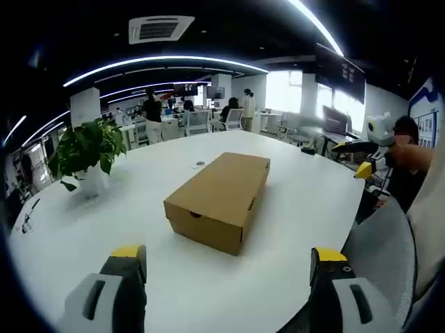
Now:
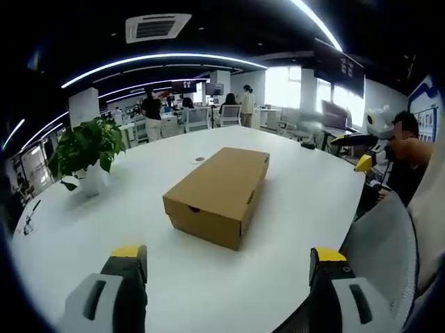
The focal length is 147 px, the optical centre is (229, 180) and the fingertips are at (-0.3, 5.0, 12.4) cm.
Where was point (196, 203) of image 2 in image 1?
[197, 209]
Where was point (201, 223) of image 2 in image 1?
[202, 228]
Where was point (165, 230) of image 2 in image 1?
[165, 234]
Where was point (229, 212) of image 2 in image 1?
[230, 218]
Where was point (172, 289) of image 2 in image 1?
[172, 294]
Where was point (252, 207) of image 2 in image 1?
[252, 213]
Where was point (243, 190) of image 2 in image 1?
[244, 196]
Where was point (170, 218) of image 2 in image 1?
[171, 223]
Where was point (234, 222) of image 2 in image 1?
[235, 228]
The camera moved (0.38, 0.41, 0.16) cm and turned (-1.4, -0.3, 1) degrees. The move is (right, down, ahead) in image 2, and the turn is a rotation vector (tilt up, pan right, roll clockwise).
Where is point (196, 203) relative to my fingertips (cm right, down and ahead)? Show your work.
Same point in image 1: (197, 209)
Lens distortion: small
With the camera's turn undone = (197, 209) rotated by (1.4, 0.3, -1) degrees = (198, 206)
Parallax in y = 206 - 203 = 3 px, too small to triangulate
Depth ≈ 23.9 cm
Right of the camera ≈ -5.5 cm
Down from the camera ≈ 3.9 cm
From the fingertips = (right, down, depth) - fingertips = (-5.5, 3.9, 23.9) - (-0.3, 5.0, 12.4) = (-5.2, -1.1, 11.5) cm
If I closed now, would that point be between the fingertips? no
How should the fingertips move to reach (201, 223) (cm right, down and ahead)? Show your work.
Same point in image 1: (202, 228)
Lens distortion: small
With the camera's turn undone = (202, 228) rotated by (1.4, 0.3, -1) degrees = (204, 224)
Parallax in x = 204 - 201 = 3 px, too small to triangulate
Depth ≈ 24.7 cm
Right of the camera ≈ -4.8 cm
Down from the camera ≈ 7.5 cm
From the fingertips = (right, down, depth) - fingertips = (-4.8, 7.5, 24.7) - (-0.3, 5.0, 12.4) = (-4.5, 2.5, 12.3) cm
If I closed now, would that point be between the fingertips? no
